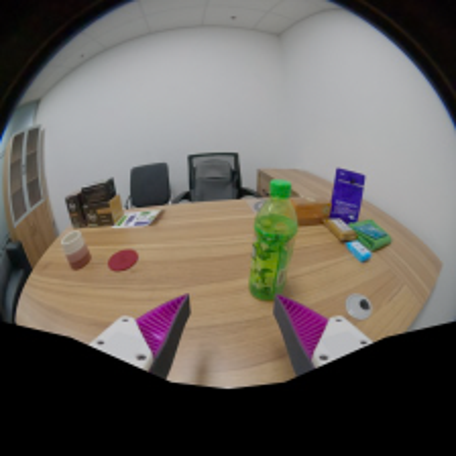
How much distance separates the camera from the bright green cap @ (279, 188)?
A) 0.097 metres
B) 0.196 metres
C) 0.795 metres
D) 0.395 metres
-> B
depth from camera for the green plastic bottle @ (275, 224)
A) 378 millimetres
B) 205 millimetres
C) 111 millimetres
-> B
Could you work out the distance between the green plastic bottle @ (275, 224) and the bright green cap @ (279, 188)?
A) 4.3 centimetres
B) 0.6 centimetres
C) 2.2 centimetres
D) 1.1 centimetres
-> A
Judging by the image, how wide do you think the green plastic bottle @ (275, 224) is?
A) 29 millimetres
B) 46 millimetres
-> B
